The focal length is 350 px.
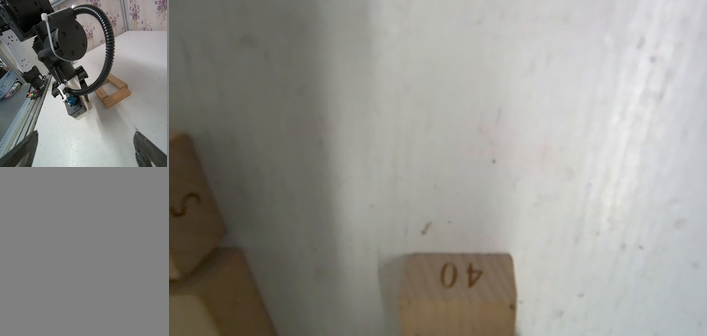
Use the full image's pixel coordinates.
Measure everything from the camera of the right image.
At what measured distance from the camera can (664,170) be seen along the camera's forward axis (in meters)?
0.064

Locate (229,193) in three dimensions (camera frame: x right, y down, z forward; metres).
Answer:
(-0.044, 0.005, 0.077)

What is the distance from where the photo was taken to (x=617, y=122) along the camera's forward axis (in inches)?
2.40

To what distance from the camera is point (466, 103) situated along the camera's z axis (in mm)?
63

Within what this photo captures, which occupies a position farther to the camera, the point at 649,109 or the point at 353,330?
the point at 353,330

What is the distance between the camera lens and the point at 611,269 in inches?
2.96

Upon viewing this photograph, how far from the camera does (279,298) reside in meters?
0.089

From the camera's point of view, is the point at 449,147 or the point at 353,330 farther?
the point at 353,330

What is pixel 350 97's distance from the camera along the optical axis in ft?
0.213

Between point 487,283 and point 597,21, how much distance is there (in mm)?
51

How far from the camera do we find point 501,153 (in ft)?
0.217

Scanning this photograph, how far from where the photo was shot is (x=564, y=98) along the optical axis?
0.060 meters

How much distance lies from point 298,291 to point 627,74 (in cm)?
8.5

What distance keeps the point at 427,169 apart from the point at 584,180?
3.1 centimetres

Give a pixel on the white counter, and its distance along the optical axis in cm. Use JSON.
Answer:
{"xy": [671, 135], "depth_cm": 6.1}

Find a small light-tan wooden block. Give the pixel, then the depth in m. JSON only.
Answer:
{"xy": [458, 307], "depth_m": 0.071}

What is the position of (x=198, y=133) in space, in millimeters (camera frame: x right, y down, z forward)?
(-46, -6, 72)

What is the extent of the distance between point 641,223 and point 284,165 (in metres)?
0.074
